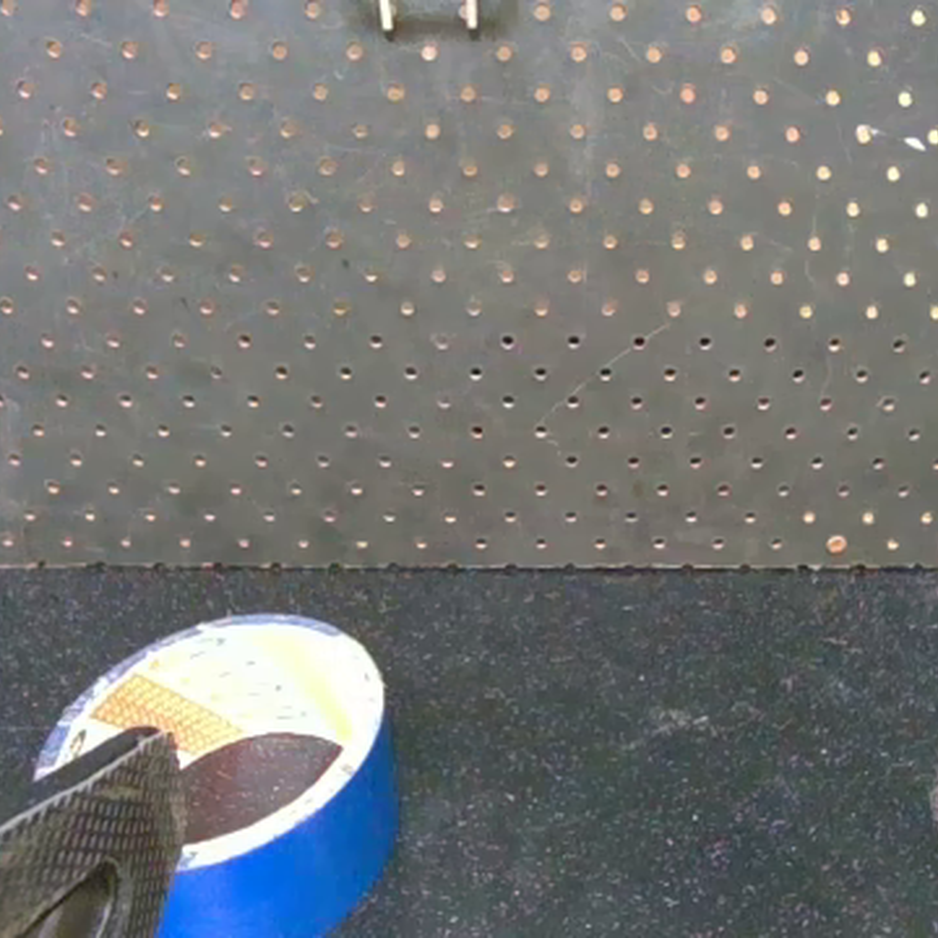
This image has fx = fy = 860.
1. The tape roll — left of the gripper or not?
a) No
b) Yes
b
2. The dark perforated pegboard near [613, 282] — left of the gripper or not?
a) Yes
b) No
b
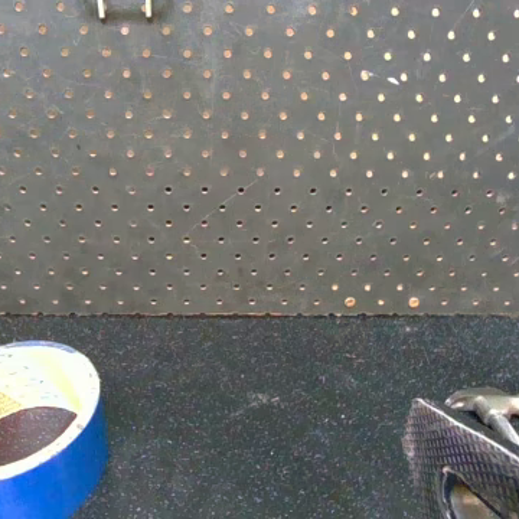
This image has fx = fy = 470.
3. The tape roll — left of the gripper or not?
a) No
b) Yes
b
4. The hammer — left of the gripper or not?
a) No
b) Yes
a
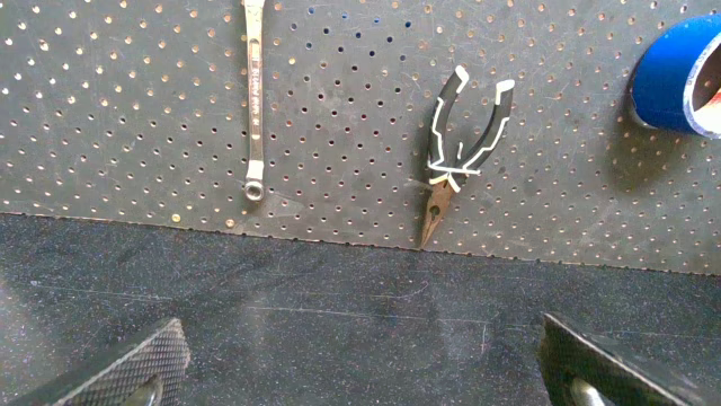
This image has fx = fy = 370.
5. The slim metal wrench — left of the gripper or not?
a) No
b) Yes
b
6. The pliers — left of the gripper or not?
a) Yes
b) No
b
